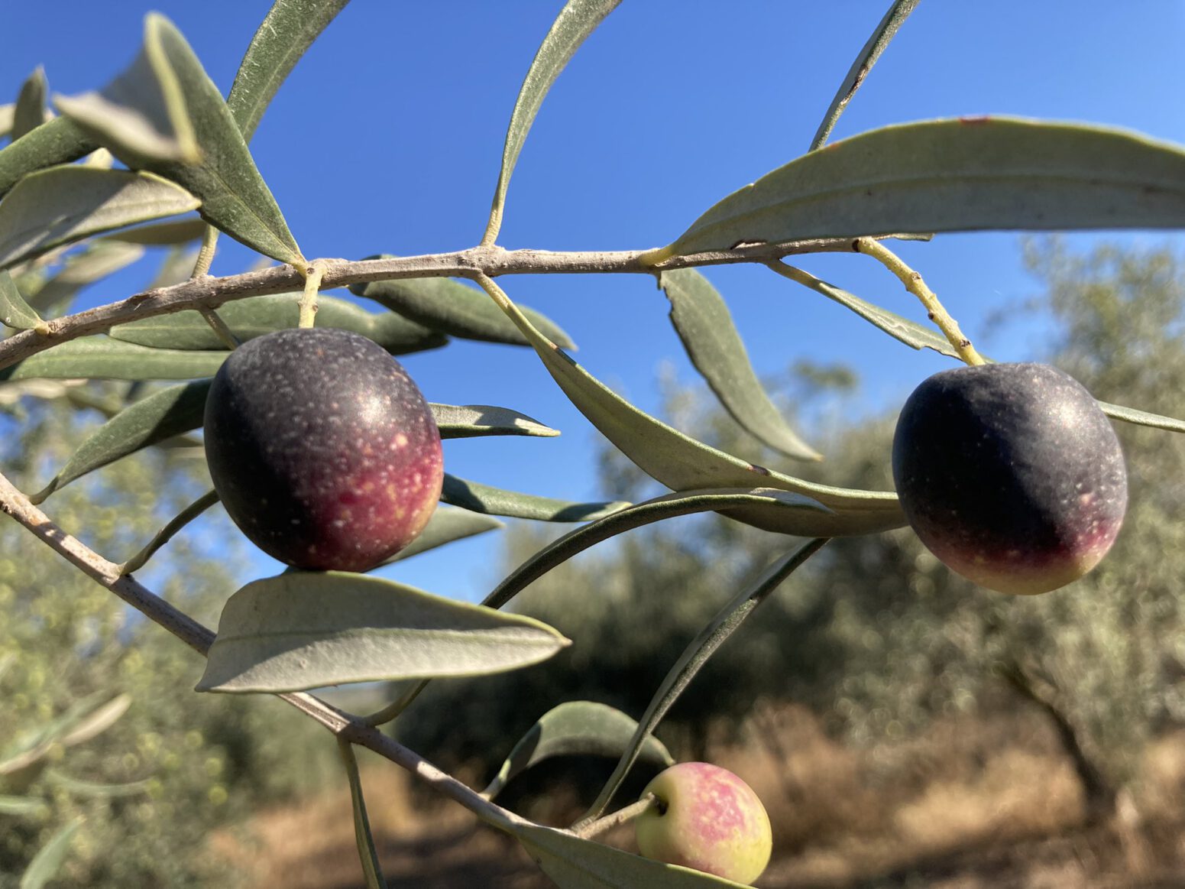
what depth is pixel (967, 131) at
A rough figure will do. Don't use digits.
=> nine centimetres
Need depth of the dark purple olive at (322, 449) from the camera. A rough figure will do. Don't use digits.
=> ten centimetres
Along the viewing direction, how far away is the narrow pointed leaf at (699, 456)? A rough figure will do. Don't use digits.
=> twelve centimetres
